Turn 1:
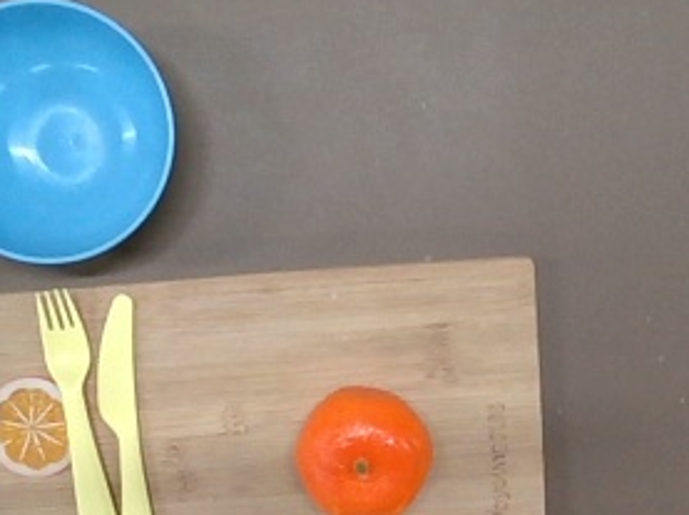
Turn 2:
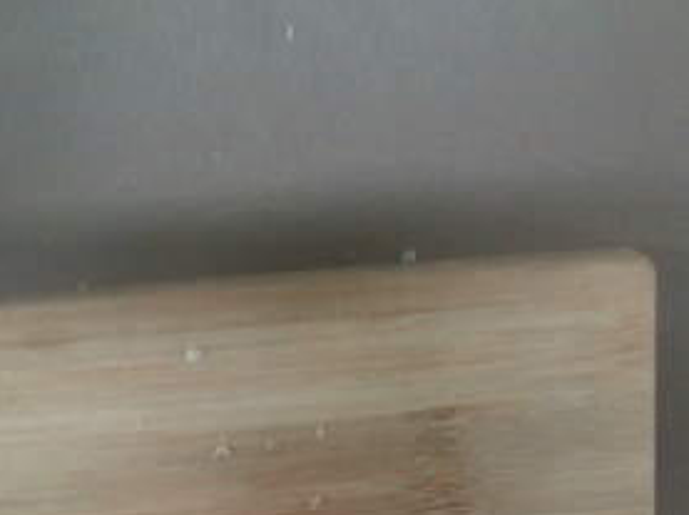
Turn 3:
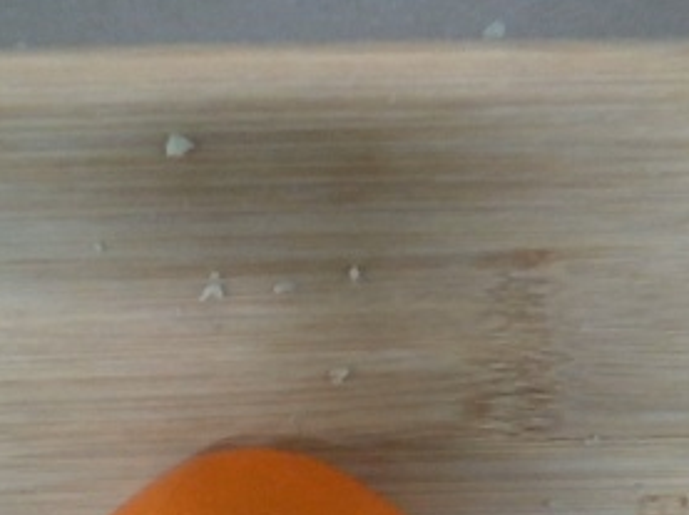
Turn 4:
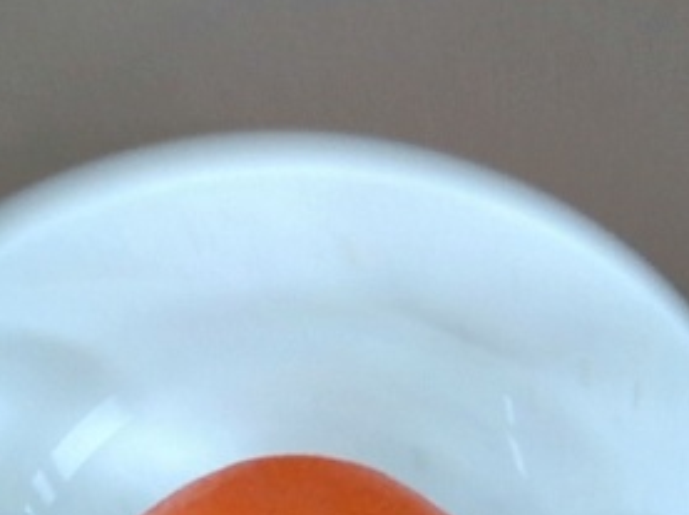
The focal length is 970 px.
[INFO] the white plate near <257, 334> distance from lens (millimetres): 212
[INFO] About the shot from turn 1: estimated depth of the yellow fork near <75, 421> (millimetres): 544
